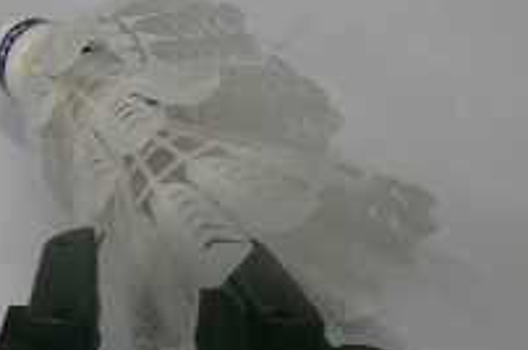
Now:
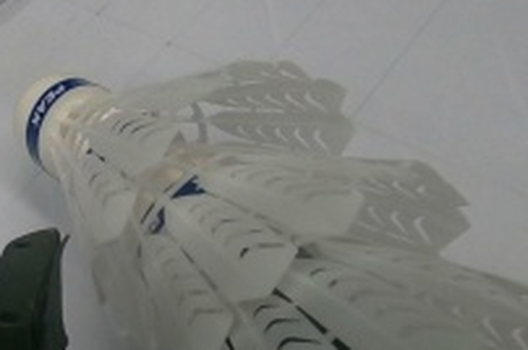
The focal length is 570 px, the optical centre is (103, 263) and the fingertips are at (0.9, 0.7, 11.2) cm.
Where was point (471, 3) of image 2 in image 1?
out of view
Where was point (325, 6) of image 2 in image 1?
out of view
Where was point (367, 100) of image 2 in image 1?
[299, 28]
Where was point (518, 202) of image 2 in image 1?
[421, 109]
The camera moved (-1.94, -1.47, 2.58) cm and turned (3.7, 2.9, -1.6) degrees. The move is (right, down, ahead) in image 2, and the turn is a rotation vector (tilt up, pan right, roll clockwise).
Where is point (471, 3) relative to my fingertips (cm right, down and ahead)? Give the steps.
Match in image 1: out of view, so can't triangulate
Depth ≈ 16.8 cm
Right of the camera ≈ 11.0 cm
Down from the camera ≈ -7.7 cm
From the fingertips = (right, down, depth) - fingertips = (11.0, -7.7, 16.8) - (0.9, 0.7, 11.2) = (10.1, -8.4, 5.6) cm
Between the fingers? no
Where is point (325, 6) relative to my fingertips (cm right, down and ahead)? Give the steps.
Match in image 1: out of view, so can't triangulate
Depth ≈ 17.7 cm
Right of the camera = (x - centre x) × depth / focal length = (325 - 103) × 17.7 / 570 = 6.9 cm
Down from the camera = (y - centre y) × depth / focal length = (6 - 263) × 17.7 / 570 = -8.0 cm
From the fingertips = (right, down, depth) - fingertips = (6.9, -8.0, 17.7) - (0.9, 0.7, 11.2) = (6.0, -8.7, 6.5) cm
Between the fingers? no
